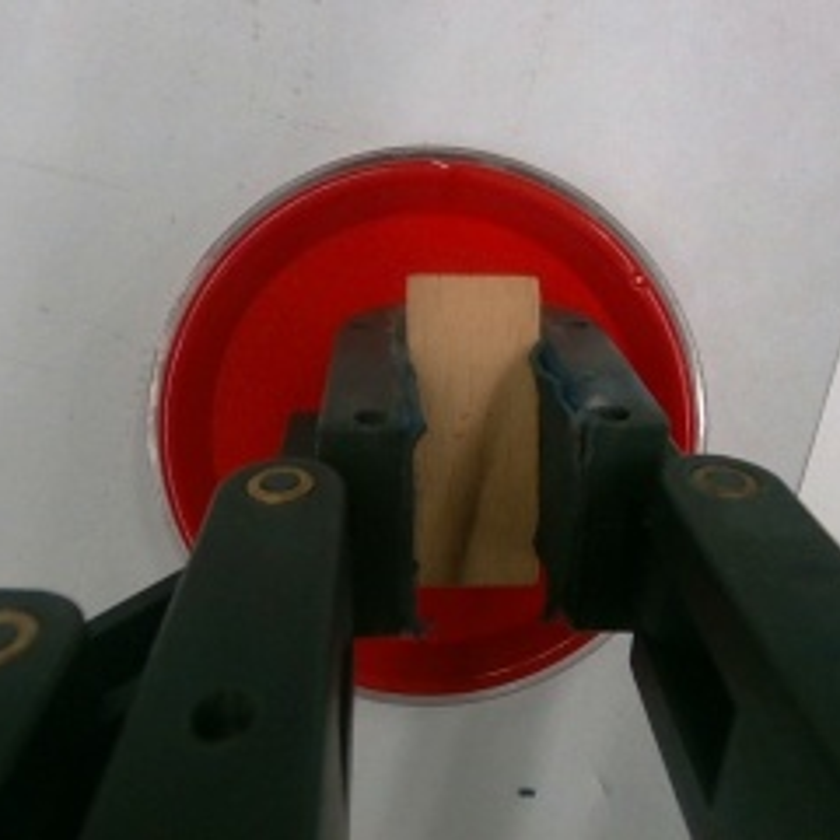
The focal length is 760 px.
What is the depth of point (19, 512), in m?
0.123
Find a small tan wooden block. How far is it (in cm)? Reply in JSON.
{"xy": [470, 309], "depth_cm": 9.3}
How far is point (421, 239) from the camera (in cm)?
10.7
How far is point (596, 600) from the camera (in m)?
0.084
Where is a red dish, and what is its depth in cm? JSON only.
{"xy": [400, 215], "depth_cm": 10.6}
